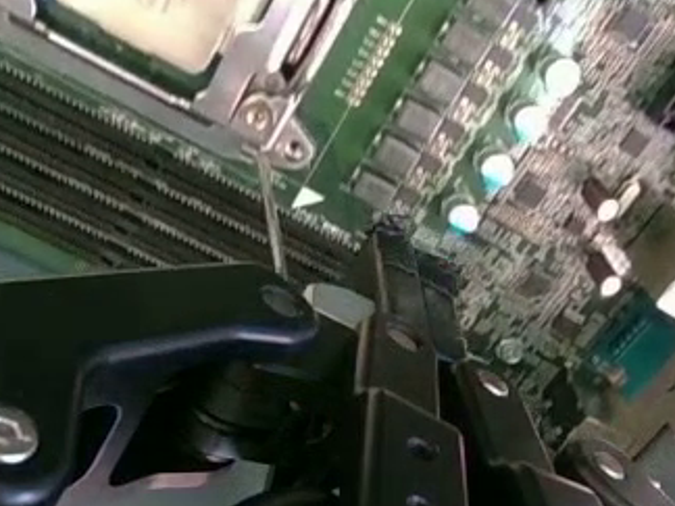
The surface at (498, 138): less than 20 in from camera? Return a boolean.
true
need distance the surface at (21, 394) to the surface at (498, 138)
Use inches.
Estimated: 6.1 in.
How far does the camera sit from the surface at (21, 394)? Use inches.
That's 3.0 in.
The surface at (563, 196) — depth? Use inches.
Its depth is about 8.5 in.
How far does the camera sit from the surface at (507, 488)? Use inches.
The depth is 3.8 in.
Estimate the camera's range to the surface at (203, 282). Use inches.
Roughly 4.2 in from the viewpoint.
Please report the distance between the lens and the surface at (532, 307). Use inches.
Estimated at 9.1 in.
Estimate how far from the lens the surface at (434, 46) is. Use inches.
I'd say 7.8 in.
